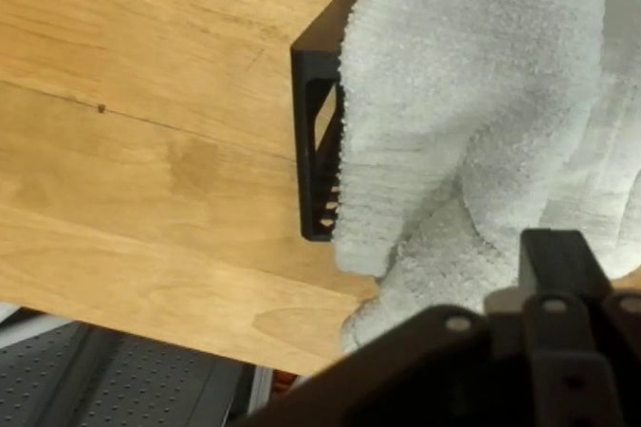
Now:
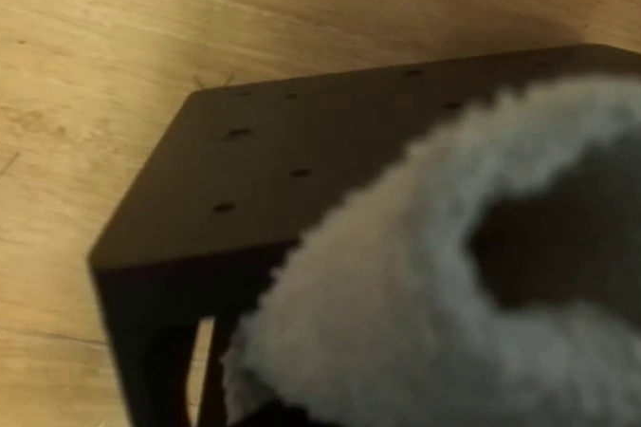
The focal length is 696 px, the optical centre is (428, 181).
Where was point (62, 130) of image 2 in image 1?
[285, 36]
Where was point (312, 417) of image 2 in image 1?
on the gripper
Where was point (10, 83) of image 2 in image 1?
[262, 9]
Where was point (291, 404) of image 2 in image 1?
on the gripper
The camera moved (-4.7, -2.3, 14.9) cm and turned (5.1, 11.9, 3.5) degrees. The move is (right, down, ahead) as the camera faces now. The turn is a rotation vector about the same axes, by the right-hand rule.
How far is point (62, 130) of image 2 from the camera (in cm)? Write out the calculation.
Match in image 1: (285, 36)
Lens distortion: small
With the camera's turn undone = (285, 36) rotated by (-5.1, -11.9, -3.5) degrees = (121, 106)
Disparity in x = 121 - 62 = 59 px
Pixels from centre = 121 - 428 = -307 px
Depth = (focal length * move right - pixels from centre * move ahead) / disparity = (696 * (-4.7) - (-307) * 14.9) / 59 = (-3271.2 - (-4574.3)) / 59 = 1303.1 / 59 = 22.1 cm
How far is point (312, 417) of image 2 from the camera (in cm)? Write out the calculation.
Match in image 1: it moves with the camera, so can't triangulate
Depth ~ 9.3 cm
